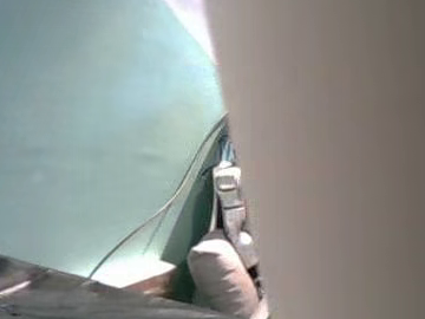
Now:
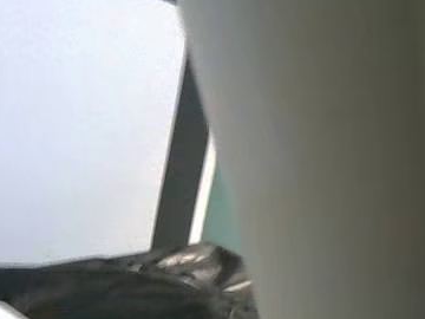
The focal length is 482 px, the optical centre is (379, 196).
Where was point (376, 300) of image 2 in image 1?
out of view
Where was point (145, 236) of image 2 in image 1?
out of view
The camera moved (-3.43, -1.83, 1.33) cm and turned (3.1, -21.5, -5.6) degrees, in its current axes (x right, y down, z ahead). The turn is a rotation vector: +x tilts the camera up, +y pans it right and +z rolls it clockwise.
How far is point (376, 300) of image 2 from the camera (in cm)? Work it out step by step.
Match in image 1: out of view, so can't triangulate
Estimated depth ≈ 5.0 cm
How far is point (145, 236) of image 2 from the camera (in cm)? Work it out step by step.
Match in image 1: out of view, so can't triangulate
Estimated depth ≈ 65.5 cm
